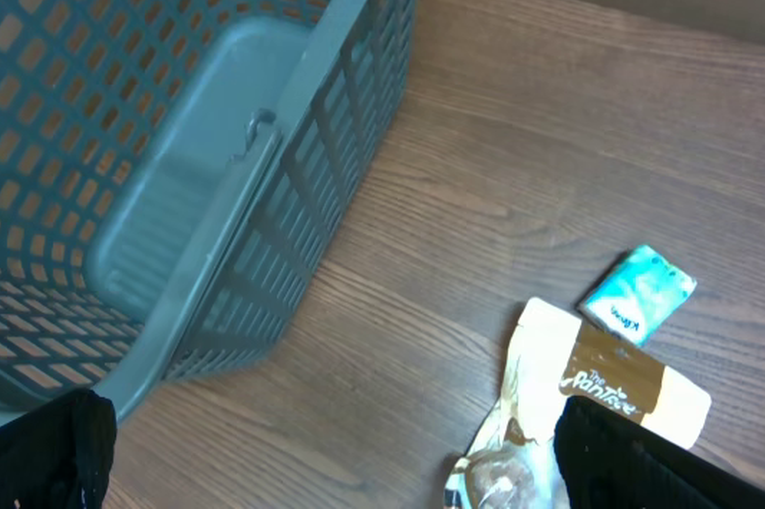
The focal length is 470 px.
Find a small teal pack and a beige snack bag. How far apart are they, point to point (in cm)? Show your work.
Small teal pack: at (646, 287), depth ≈ 37.7 cm
Beige snack bag: at (569, 360), depth ≈ 35.9 cm
Offset across the image ≈ 9.2 cm
Depth offset = 37.7 - 35.9 = 1.8 cm
Total distance = √(offset across the image² + depth offset²) = √(9.2² + 1.8²) = 9.4 cm
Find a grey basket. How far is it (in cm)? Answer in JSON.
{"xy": [125, 136], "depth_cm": 47.2}
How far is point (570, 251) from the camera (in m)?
0.426
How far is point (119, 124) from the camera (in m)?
0.460
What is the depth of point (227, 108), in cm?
51.3
